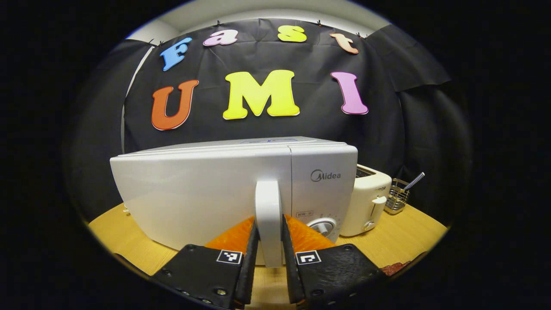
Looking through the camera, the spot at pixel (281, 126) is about 57 centimetres away.
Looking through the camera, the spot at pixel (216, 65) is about 51 centimetres away.
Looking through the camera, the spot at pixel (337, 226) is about 14 centimetres away.
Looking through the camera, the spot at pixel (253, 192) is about 12 centimetres away.
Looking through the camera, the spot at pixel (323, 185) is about 12 centimetres away.
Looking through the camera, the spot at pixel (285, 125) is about 57 centimetres away.
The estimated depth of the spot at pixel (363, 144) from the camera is 58 centimetres.
